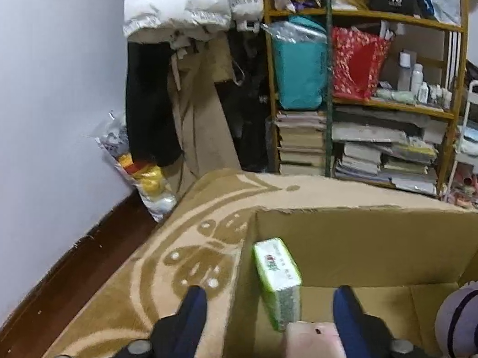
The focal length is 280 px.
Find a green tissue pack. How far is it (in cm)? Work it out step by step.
Location: (278, 275)
Opposite edges: (261, 288), (301, 279)
Apparent span = √((301 - 261)² + (288 - 279)²) = 41 px
True span ≈ 3.2 cm
Depth = focal length · true span / apparent span = 280 · 3.2 / 41 = 21.9 cm
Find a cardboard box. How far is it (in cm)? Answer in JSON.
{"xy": [366, 237], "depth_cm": 24.0}
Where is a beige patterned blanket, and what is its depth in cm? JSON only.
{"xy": [187, 259], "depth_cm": 36.4}
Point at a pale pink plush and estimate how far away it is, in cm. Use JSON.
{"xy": [311, 355], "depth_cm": 16.7}
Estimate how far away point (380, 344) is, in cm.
7.8
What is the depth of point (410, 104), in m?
0.840
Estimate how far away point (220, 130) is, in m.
0.981
